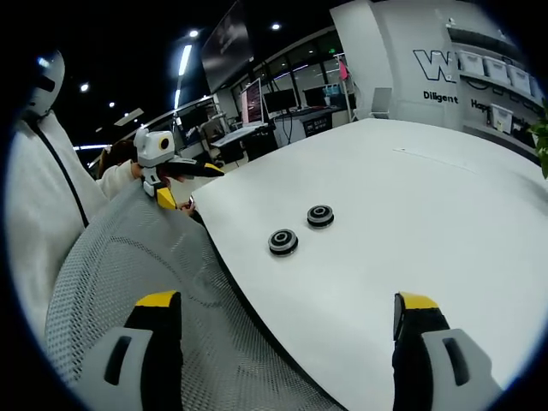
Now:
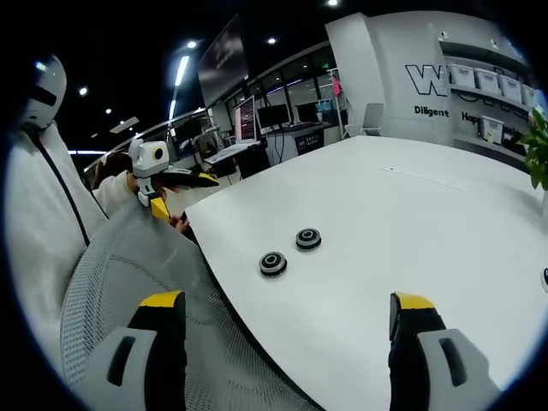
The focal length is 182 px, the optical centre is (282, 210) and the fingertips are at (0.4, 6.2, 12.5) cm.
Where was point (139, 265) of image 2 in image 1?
[142, 245]
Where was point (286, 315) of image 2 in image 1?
[297, 297]
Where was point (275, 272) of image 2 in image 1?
[285, 251]
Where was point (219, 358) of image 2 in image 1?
[226, 343]
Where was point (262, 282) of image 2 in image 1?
[271, 261]
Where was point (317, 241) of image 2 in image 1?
[329, 217]
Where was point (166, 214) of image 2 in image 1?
[172, 204]
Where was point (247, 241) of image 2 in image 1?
[255, 221]
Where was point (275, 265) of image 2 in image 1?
[285, 243]
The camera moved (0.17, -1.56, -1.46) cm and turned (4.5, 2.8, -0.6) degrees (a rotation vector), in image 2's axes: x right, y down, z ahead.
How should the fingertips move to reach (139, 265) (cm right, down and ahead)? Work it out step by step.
Match in image 1: (142, 245)
Lens distortion: too large to triangulate
Depth ≈ 19.9 cm
Right of the camera ≈ -21.3 cm
Down from the camera ≈ 8.3 cm
From the fingertips = (right, down, depth) - fingertips = (-21.3, 8.3, 19.9) - (0.4, 6.2, 12.5) = (-21.7, 2.1, 7.4) cm
Would the fingertips close on that exact spot? no
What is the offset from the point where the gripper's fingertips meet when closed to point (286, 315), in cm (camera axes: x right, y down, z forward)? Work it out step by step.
Match in image 1: (297, 297)
Lens distortion: too large to triangulate
Depth ≈ 20.5 cm
Right of the camera ≈ 0.6 cm
Down from the camera ≈ 13.5 cm
From the fingertips = (right, down, depth) - fingertips = (0.6, 13.5, 20.5) - (0.4, 6.2, 12.5) = (0.2, 7.3, 8.0) cm
Would the fingertips close on that exact spot? no
